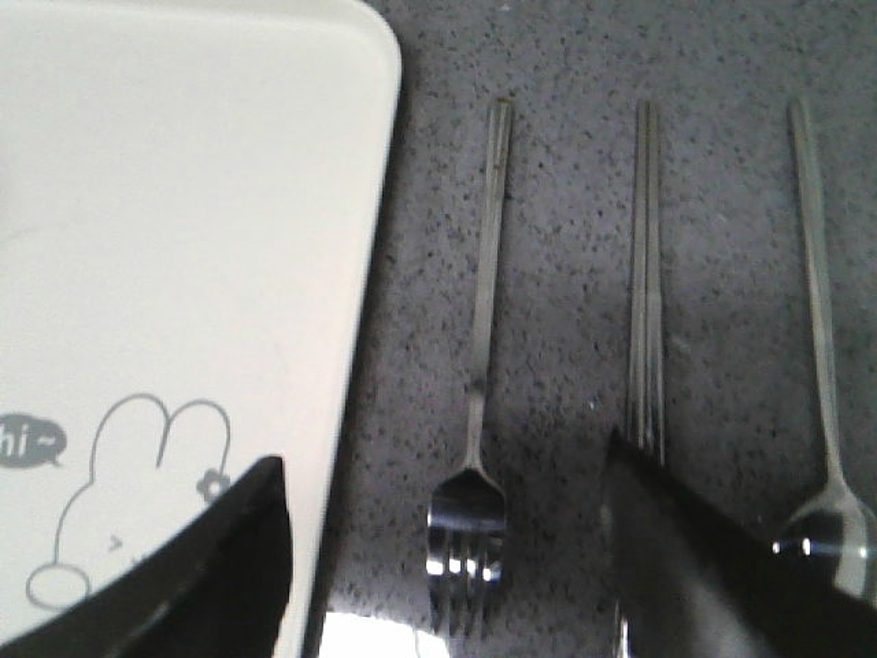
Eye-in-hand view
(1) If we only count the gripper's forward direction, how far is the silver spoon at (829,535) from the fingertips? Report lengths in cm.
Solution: 7.1 centimeters along the approach axis.
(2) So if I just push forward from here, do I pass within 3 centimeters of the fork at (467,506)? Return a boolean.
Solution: false
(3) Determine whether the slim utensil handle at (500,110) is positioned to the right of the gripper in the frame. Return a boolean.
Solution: true
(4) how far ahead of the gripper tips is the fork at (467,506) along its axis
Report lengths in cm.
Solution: The fork at (467,506) is 7.6 centimeters ahead.
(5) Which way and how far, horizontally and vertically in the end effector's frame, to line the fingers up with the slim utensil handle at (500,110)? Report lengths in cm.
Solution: To center the slim utensil handle at (500,110) on the tool axis, the gripper moves 2.1 centimeters to the right and 5.3 centimeters up.
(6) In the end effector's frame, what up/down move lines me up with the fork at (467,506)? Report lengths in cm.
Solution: In the end effector's frame, the vertical correction needed to align with the fork at (467,506) is 5.8 centimeters down.
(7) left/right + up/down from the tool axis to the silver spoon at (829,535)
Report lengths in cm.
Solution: 11.5 centimeters to the right and 6.4 centimeters down.
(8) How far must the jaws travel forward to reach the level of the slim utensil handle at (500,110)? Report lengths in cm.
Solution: The slim utensil handle at (500,110) is 17.2 centimeters ahead.
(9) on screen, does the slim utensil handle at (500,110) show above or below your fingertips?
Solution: The slim utensil handle at (500,110) appears above the fingertips in the image.
